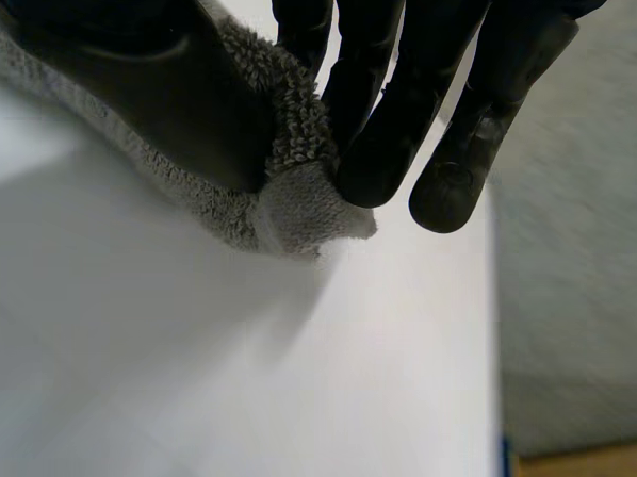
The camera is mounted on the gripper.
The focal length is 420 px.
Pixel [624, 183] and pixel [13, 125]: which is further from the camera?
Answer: Pixel [624, 183] is further.
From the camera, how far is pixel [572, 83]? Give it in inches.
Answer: The camera is 19.8 inches from pixel [572, 83].
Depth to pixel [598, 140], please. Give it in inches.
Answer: It's roughly 20.7 inches from the lens.
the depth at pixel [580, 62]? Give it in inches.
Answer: About 19.3 inches.
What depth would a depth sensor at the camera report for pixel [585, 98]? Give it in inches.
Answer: 20.0 inches, roughly.
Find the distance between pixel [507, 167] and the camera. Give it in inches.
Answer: I'd say 22.8 inches.
